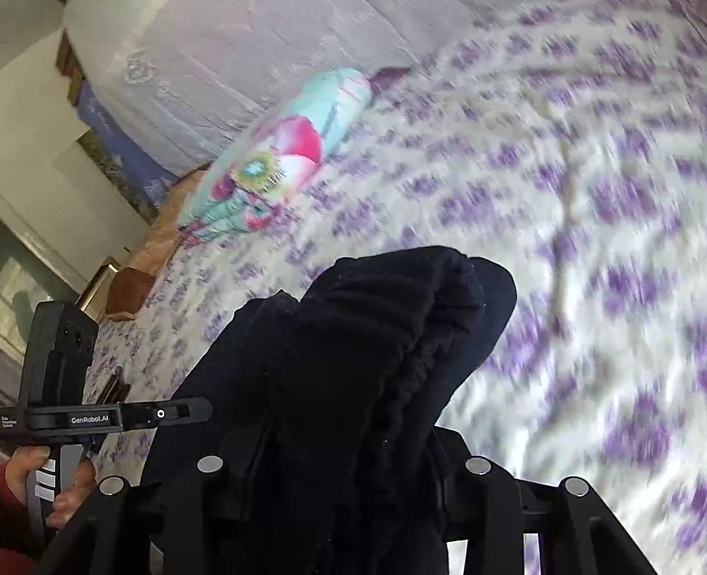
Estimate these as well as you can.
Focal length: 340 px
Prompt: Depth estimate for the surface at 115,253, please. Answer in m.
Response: Roughly 1.508 m from the viewpoint.

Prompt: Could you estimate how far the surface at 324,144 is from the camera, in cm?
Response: About 59.4 cm.

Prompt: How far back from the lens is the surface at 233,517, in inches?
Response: Somewhere near 2.3 in.

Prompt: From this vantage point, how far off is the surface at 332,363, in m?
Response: The depth is 0.105 m.

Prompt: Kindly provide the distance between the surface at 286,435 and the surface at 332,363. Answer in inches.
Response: approx 1.1 in

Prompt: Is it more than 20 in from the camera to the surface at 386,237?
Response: No

